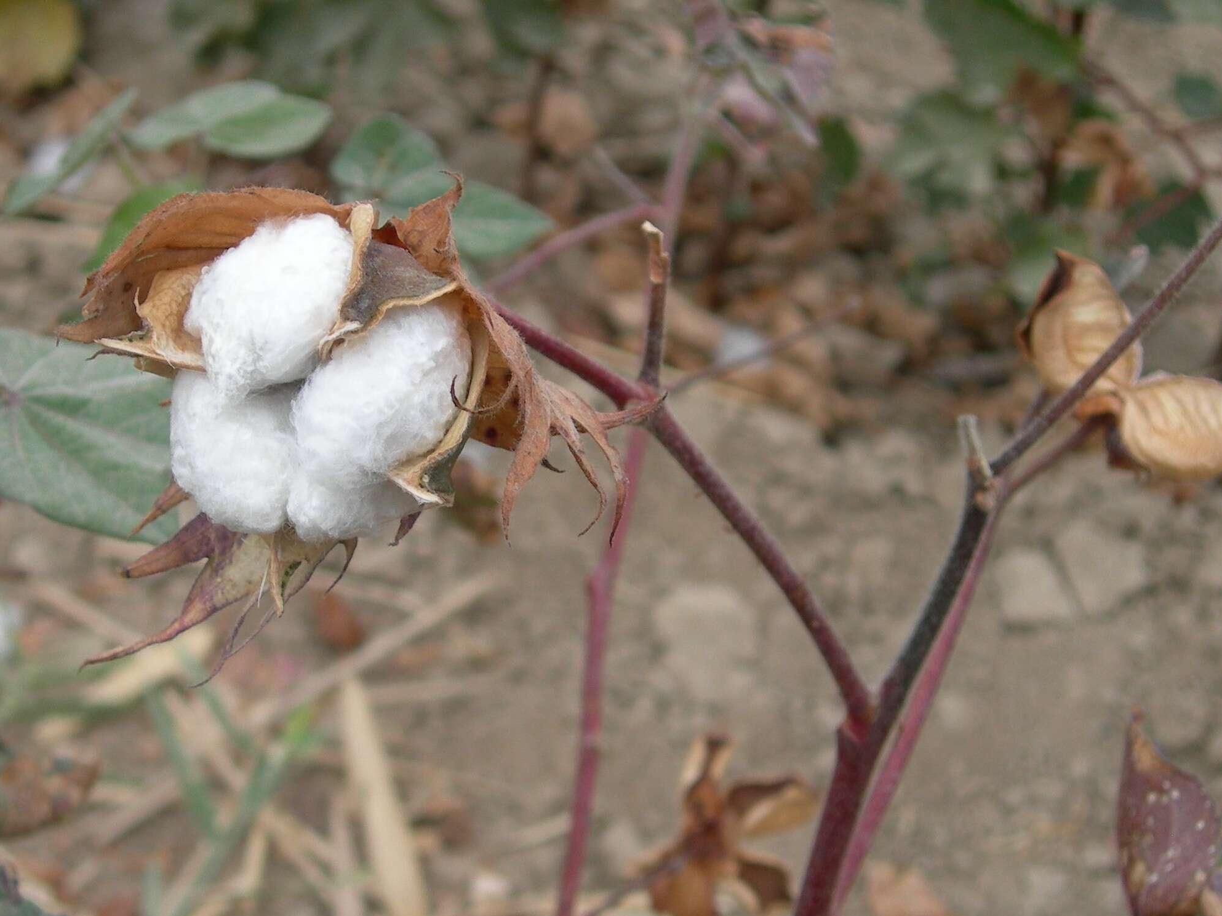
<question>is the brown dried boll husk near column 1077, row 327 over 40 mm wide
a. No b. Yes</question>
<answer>a</answer>
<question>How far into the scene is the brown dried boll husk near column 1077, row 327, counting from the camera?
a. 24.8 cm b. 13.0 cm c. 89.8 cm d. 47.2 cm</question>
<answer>d</answer>
